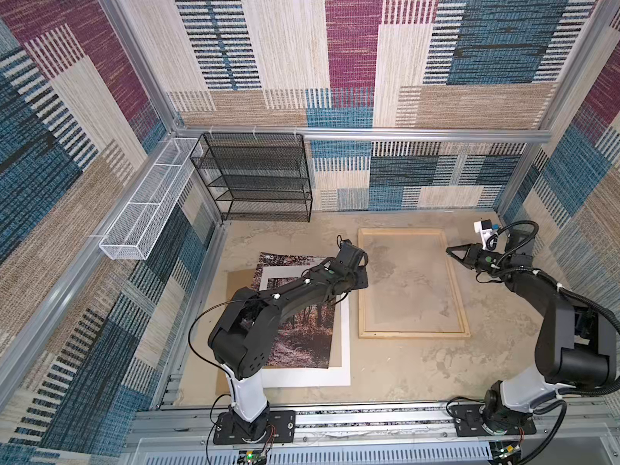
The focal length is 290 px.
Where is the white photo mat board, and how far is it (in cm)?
(338, 373), 83.4 cm
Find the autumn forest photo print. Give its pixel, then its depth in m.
(309, 345), 0.884 m
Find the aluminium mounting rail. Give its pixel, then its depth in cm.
(334, 437), 73.9 cm
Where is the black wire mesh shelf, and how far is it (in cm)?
(252, 177), 112.7 cm
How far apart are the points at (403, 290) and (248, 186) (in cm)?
71.7
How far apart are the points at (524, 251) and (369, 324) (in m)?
0.479
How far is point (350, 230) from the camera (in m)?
1.175
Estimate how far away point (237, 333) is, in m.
0.502
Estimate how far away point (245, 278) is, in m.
1.036
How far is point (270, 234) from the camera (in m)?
1.175
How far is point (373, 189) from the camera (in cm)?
119.4
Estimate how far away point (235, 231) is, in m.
1.188
